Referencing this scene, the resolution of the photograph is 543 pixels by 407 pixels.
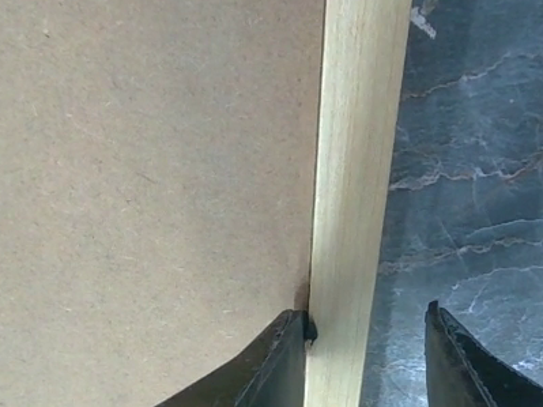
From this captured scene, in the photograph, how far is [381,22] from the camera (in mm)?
118

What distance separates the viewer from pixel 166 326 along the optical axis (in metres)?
0.169

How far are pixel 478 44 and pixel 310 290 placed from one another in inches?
2.80

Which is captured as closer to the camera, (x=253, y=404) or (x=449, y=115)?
(x=253, y=404)

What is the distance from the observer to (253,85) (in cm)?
13.0

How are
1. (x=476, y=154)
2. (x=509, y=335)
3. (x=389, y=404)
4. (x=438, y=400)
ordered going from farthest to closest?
1. (x=389, y=404)
2. (x=509, y=335)
3. (x=476, y=154)
4. (x=438, y=400)

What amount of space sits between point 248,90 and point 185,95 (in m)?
0.014

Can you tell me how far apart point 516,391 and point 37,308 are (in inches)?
5.42

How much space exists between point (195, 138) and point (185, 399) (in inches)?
2.61

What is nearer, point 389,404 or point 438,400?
point 438,400

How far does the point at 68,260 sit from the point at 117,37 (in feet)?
0.207

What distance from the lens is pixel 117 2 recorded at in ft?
0.422

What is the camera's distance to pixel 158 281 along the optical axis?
16.1 centimetres

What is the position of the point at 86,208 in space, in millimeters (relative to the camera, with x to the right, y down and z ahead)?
(-45, 2, 155)

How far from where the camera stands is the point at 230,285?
157 mm

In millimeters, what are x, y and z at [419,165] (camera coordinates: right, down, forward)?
(35, -9, 135)

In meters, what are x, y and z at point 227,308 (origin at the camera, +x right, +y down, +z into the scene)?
(-0.011, 0.028, 0.161)

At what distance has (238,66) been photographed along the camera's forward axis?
129 millimetres

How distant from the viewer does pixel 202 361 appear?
0.567ft

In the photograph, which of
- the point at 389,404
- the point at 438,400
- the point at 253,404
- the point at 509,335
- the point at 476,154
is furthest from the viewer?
the point at 389,404

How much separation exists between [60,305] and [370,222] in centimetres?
9.2

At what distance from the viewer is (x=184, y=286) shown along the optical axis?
16.1 centimetres
